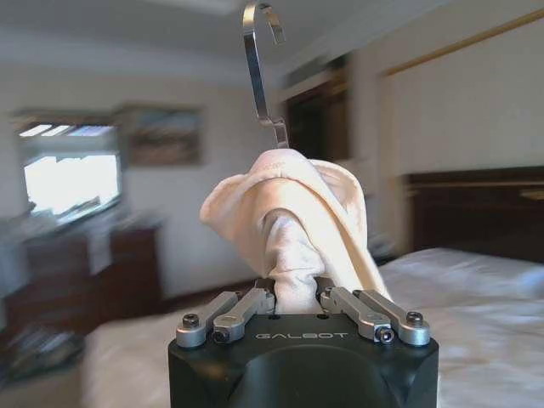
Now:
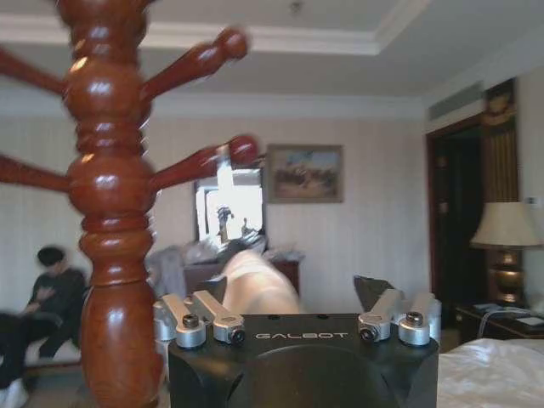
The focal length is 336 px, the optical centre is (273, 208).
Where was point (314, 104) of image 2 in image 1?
[169, 62]
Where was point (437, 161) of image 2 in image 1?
[290, 128]
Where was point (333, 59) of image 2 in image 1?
[185, 12]
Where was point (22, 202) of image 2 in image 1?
out of view
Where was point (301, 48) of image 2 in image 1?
out of view
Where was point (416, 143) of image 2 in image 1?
[272, 110]
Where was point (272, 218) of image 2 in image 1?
[127, 184]
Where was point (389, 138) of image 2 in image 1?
[247, 103]
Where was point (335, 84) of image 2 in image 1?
[190, 41]
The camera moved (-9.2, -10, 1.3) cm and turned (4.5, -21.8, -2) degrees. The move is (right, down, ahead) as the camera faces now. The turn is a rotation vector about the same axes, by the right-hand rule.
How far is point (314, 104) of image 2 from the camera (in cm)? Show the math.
Same point in image 1: (169, 62)
Lens distortion: small
Corrected for the turn = (169, 62) rotated by (-4.5, 21.8, 2) degrees = (305, 96)
Parallax in x = 305 - 314 = -9 px, too small to triangulate
Depth: about 353.8 cm
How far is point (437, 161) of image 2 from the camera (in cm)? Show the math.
Same point in image 1: (290, 128)
Lens distortion: small
Corrected for the turn = (290, 128) rotated by (-4.5, 21.8, 2) degrees = (429, 152)
Parallax in y = 152 - 161 = -9 px, too small to triangulate
Depth: about 358.4 cm
